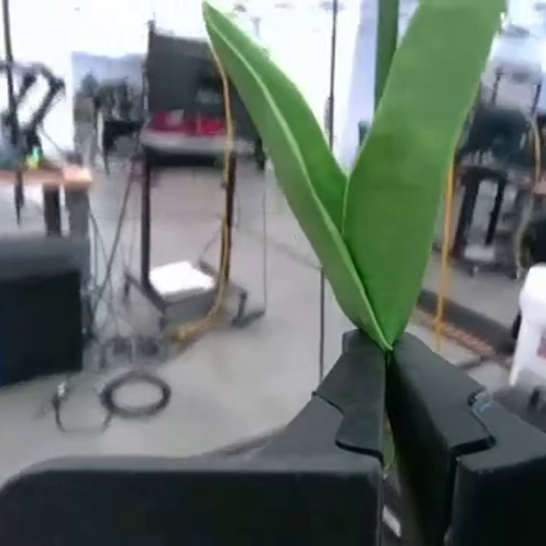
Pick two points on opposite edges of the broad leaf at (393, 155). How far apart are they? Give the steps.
Physical span: about 1.7 cm
Opposite edges: (363, 146), (446, 171)
Apparent span = sqrt((446 - 363)^2 + (171 - 146)^2) = 87 px
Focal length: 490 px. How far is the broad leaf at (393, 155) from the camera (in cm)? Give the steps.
Depth = focal length * physical span / apparent span = 490 * 1.7 / 87 = 9.6 cm
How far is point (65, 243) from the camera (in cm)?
207.1
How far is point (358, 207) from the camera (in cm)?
9.7
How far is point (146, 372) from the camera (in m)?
2.264
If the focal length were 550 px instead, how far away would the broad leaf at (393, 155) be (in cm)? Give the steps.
Depth = focal length * physical span / apparent span = 550 * 1.7 / 87 = 10.7 cm
